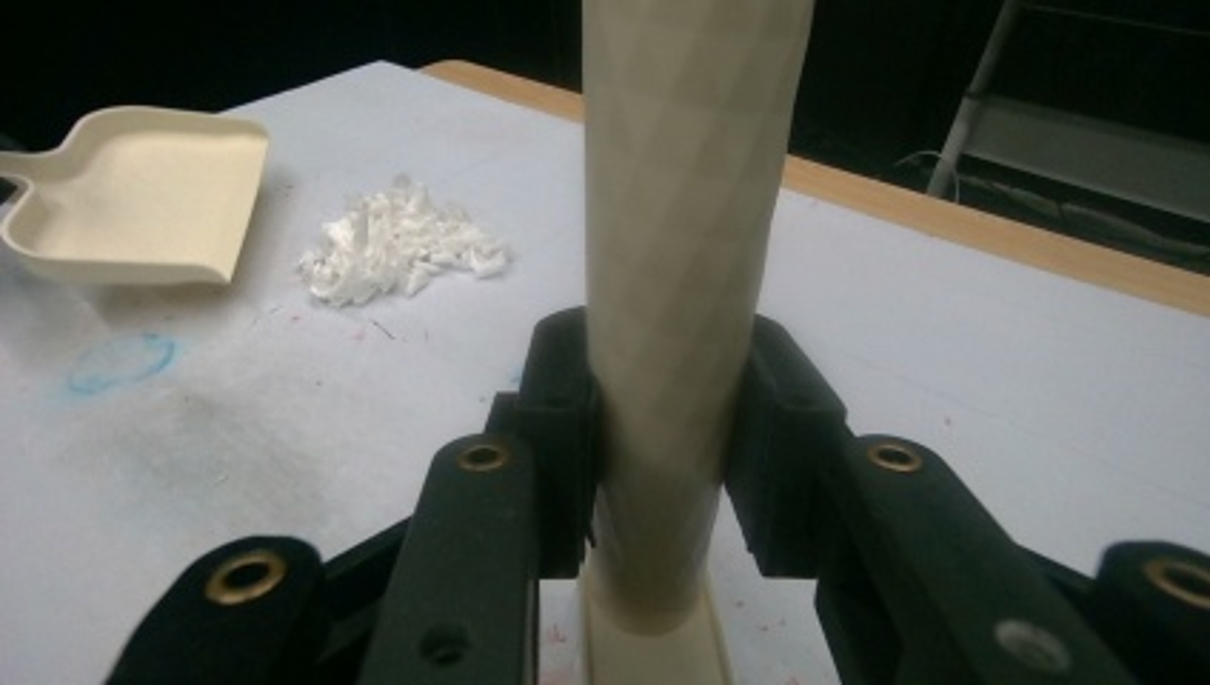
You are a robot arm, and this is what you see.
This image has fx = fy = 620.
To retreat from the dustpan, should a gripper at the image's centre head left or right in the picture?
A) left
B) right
B
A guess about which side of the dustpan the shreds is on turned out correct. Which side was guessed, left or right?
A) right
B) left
A
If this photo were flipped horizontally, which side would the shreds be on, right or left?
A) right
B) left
A
